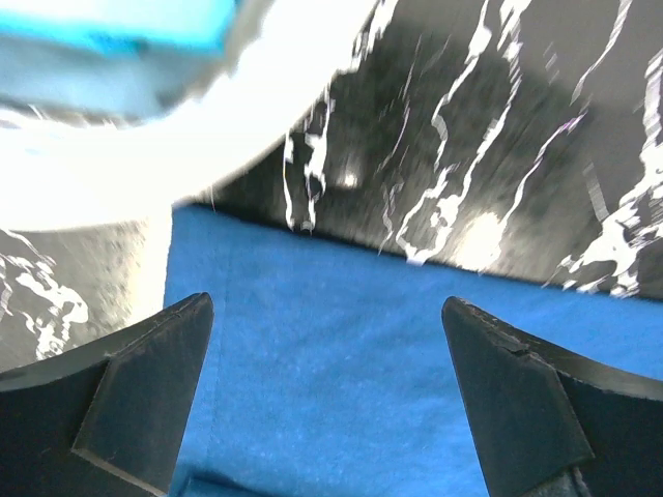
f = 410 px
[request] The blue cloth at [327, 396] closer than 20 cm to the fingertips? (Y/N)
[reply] Y.
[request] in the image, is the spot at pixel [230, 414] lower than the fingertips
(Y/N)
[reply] Y.
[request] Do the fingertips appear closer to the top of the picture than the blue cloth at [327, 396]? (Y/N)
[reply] Y.
